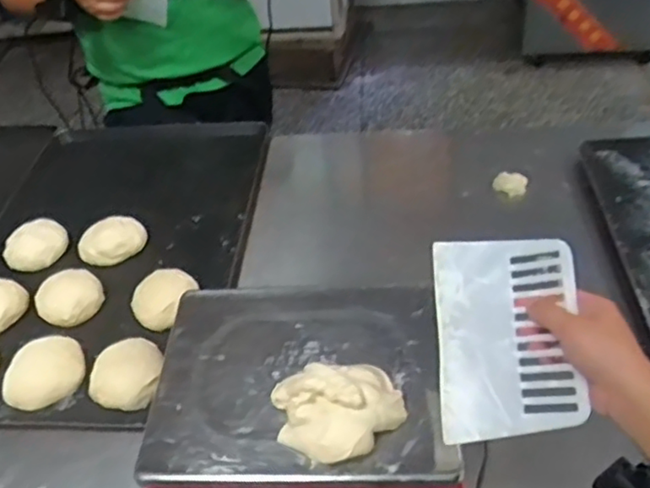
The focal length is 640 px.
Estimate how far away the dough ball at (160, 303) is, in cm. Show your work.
Edges: (181, 269), (141, 325)
Actual size ≈ 9.1 cm
Size in pixels = sqrt((181 - 141)^2 + (325 - 269)^2) = 69 px
Depth = focal length * actual size / size in pixels = 640 * 9.1 / 69 = 84.4 cm
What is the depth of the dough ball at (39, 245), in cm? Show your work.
Edges: (4, 245), (68, 244)
Actual size ≈ 9.5 cm
Size in pixels = sqrt((68 - 4)^2 + (245 - 244)^2) = 64 px
Depth = focal length * actual size / size in pixels = 640 * 9.5 / 64 = 95.0 cm
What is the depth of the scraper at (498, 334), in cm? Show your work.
Edges: (508, 239), (508, 437)
Actual size ≈ 16.4 cm
Size in pixels = 437 - 239 = 198 px
Depth = focal length * actual size / size in pixels = 640 * 16.4 / 198 = 53.0 cm
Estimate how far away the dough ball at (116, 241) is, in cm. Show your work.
Edges: (79, 256), (143, 224)
Actual size ≈ 10.5 cm
Size in pixels = sqrt((143 - 79)^2 + (256 - 224)^2) = 72 px
Depth = focal length * actual size / size in pixels = 640 * 10.5 / 72 = 93.3 cm
